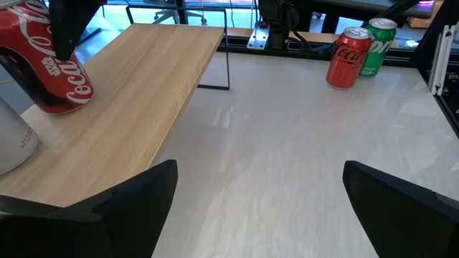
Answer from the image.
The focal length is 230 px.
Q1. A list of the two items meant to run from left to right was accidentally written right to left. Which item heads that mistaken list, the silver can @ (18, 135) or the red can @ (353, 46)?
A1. the red can

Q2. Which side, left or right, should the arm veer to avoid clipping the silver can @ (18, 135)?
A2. right

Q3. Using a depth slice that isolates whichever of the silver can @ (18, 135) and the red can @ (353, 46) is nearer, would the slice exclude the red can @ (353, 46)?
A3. yes

